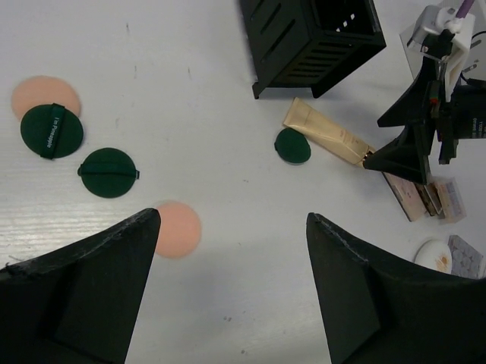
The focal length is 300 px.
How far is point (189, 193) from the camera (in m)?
0.34
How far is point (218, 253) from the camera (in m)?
0.34
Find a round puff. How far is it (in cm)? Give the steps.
Position in the image: (177, 228)
Endpoints: (177, 258), (179, 201)
Size in the image = √((179 - 177)² + (258 - 201)²) = 57 px
True size ≈ 6.1 cm
Distance from the camera = focal length · true size / size in the image = 300 · 6.1 / 57 = 32.1 cm
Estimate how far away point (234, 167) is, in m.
0.37
